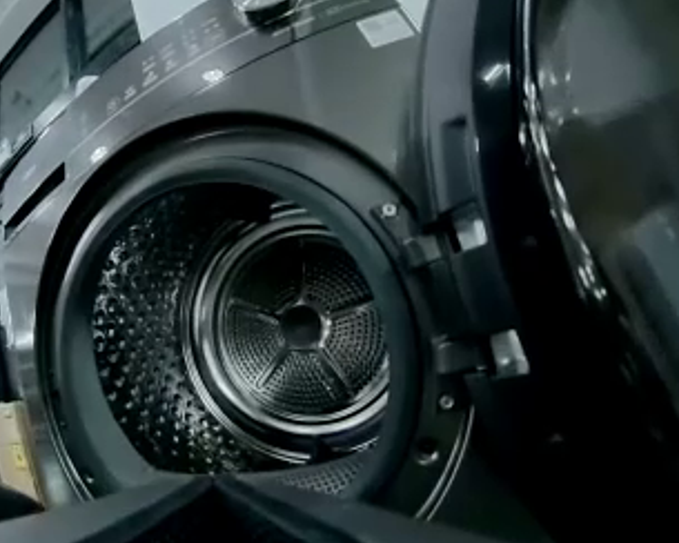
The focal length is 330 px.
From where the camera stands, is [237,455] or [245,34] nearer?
[245,34]

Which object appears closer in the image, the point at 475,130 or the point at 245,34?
the point at 475,130

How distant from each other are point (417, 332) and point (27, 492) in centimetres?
129.8

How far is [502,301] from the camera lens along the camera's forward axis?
0.174m

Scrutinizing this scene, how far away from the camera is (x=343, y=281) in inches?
28.79

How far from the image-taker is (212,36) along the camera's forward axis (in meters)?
0.286

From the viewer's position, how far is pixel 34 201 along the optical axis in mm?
318

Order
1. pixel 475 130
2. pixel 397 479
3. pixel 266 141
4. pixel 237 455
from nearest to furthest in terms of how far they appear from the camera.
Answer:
pixel 475 130 → pixel 397 479 → pixel 266 141 → pixel 237 455

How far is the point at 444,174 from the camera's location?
19.0 cm

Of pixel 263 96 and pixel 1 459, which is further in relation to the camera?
pixel 1 459

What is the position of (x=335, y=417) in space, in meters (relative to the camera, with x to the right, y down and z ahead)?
(0.003, 0.310, 0.696)

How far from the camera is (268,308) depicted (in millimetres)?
753

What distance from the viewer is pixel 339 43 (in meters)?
0.269

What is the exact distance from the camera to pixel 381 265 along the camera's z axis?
25.7 cm

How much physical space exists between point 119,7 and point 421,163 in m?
3.390

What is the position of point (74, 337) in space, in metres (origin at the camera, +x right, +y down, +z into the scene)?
(-0.318, 0.077, 0.316)

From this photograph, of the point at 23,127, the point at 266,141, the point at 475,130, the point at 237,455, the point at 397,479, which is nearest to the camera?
the point at 475,130

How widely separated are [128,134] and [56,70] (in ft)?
11.090

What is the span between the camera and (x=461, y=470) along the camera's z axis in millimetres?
226

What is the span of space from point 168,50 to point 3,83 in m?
4.648

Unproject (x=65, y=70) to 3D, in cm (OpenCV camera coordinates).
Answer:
(-213.3, -185.6, 202.3)

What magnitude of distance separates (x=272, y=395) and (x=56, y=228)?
22.72 inches

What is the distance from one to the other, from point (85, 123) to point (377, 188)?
335 millimetres
